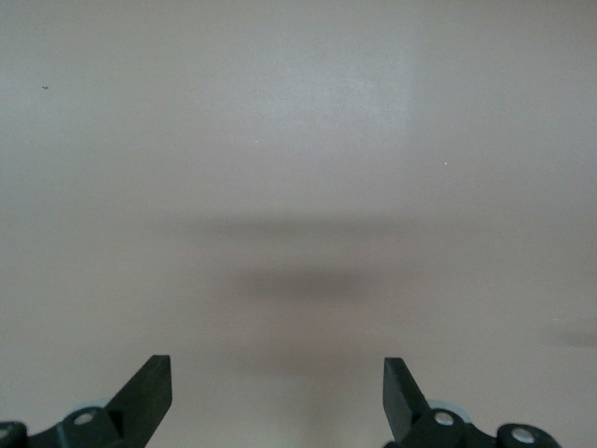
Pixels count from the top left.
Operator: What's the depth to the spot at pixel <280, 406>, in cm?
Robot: 61.7 centimetres or so.
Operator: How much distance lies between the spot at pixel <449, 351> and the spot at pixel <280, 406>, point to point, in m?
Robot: I'd say 0.298 metres.
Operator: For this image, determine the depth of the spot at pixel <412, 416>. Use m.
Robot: Looks like 0.113 metres.
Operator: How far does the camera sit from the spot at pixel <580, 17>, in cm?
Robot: Close to 48.0 centimetres.
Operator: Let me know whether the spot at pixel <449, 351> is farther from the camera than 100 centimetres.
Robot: No
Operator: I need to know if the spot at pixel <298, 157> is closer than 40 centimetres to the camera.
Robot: No
